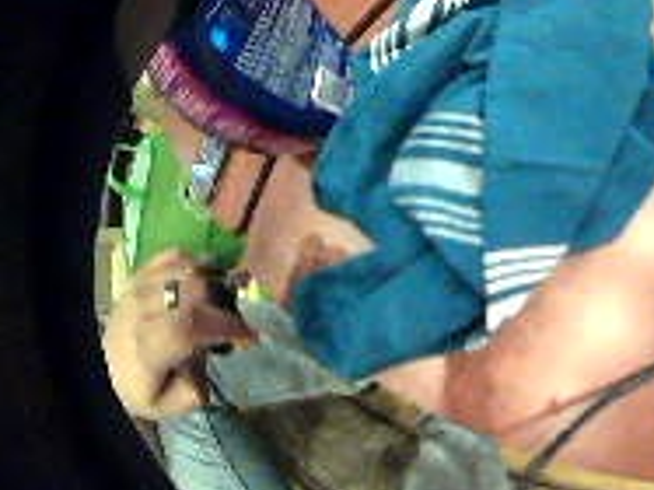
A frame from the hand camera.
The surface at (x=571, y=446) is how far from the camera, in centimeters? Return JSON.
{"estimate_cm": 13.9}
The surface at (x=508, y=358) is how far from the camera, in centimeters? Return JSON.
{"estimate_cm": 16.5}
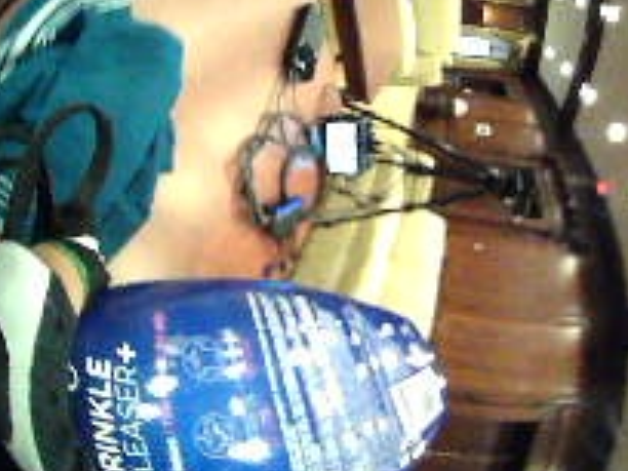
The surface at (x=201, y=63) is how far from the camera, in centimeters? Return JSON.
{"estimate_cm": 29.5}
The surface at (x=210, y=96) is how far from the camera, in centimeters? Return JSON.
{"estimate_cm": 31.8}
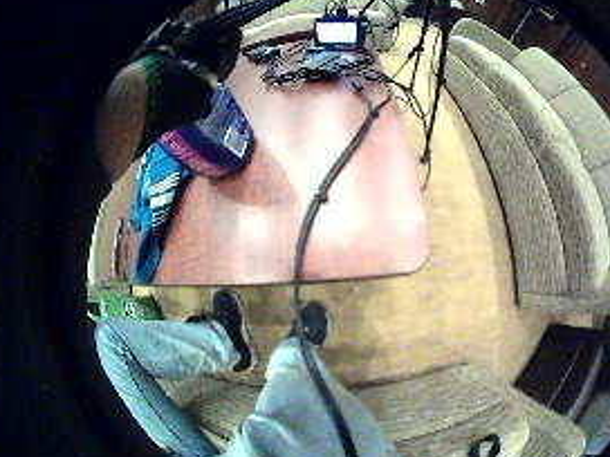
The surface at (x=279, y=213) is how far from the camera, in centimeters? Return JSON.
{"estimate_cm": 23.4}
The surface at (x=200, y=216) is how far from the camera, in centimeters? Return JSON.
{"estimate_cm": 25.9}
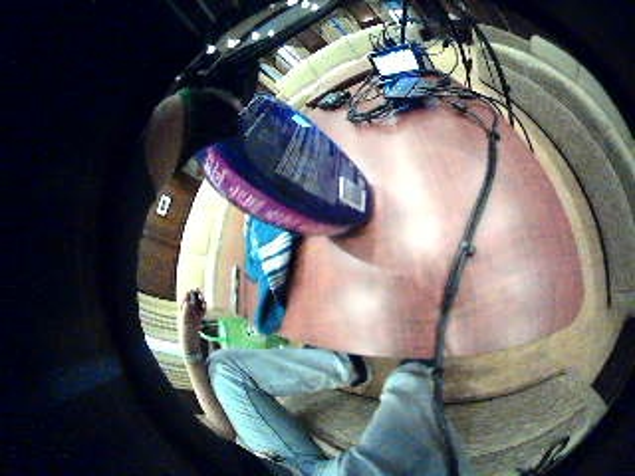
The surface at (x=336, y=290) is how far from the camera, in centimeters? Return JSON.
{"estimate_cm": 20.1}
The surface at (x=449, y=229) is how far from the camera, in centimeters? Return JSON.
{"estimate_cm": 16.7}
